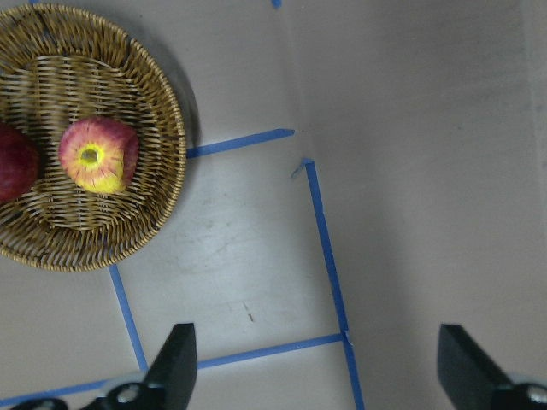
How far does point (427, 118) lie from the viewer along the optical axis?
35.9cm

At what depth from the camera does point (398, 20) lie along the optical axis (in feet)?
1.133

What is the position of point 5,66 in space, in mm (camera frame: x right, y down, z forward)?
(-230, -117, 332)

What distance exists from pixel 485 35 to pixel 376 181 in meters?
0.159

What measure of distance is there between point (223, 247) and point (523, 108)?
30.4cm

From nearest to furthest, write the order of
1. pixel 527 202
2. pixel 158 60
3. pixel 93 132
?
pixel 93 132
pixel 158 60
pixel 527 202

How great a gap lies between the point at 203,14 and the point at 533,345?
1.475 ft

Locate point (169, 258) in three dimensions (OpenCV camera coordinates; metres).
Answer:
(-0.102, 0.051, 0.374)

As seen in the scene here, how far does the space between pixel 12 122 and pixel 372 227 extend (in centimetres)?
33.5

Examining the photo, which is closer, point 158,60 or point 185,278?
point 158,60

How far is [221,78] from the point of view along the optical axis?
35.0 cm

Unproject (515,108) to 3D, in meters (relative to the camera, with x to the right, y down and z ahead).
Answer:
(0.217, -0.088, 0.359)

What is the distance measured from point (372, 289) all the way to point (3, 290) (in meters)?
0.355

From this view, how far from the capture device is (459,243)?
379 mm

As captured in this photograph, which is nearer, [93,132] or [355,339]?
[93,132]

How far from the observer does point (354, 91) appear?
1.163 ft

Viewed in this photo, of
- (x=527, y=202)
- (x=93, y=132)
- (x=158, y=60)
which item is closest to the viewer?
(x=93, y=132)

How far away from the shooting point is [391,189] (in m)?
0.370

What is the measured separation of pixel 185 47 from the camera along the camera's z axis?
1.134 feet

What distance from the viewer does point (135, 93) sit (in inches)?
13.37

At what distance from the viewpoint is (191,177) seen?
362 mm

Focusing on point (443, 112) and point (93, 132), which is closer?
point (93, 132)

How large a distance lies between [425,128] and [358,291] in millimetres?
166
